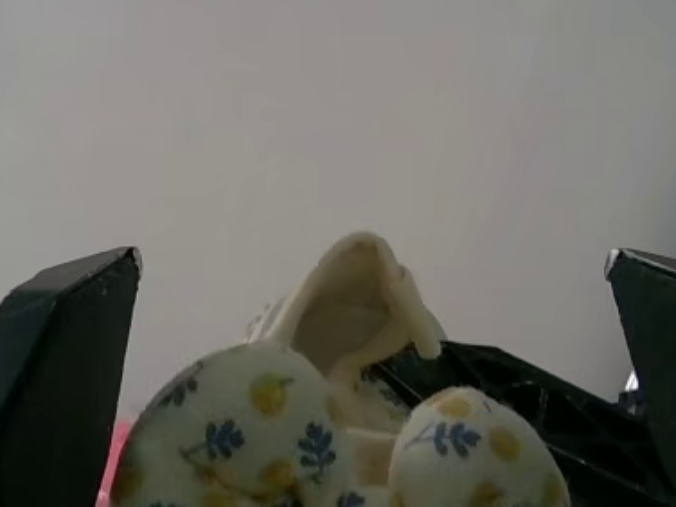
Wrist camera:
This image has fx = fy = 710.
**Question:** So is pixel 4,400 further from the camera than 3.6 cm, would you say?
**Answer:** Yes.

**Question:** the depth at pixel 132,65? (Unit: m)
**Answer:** 0.584 m.

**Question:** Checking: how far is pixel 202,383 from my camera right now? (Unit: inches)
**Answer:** 3.4 in.

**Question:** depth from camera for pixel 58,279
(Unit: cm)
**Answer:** 8.4 cm.

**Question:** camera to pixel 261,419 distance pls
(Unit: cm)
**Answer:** 8.4 cm.

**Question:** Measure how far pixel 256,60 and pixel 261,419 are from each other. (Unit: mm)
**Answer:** 593 mm.

